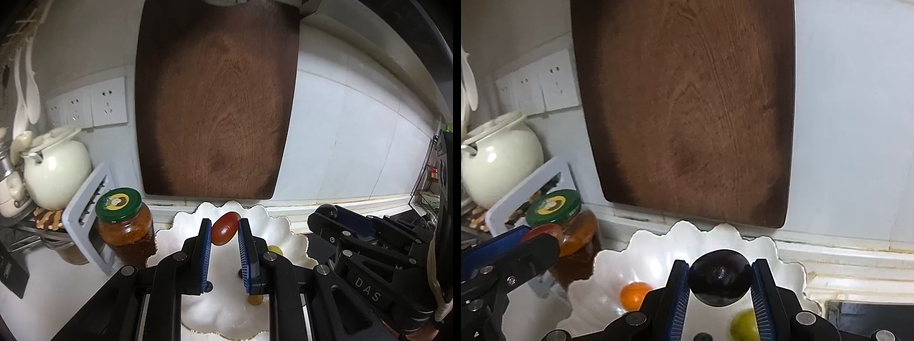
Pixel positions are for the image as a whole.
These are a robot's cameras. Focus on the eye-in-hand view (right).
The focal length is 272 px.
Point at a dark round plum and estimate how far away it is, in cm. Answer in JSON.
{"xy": [719, 283], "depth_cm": 10.8}
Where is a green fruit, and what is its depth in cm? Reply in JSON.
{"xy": [743, 329], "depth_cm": 25.6}
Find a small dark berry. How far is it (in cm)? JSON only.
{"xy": [703, 340], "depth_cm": 27.1}
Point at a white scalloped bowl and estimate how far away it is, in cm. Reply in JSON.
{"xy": [602, 287], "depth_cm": 31.5}
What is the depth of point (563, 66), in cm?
31.7
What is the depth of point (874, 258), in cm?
32.5
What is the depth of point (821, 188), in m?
0.314
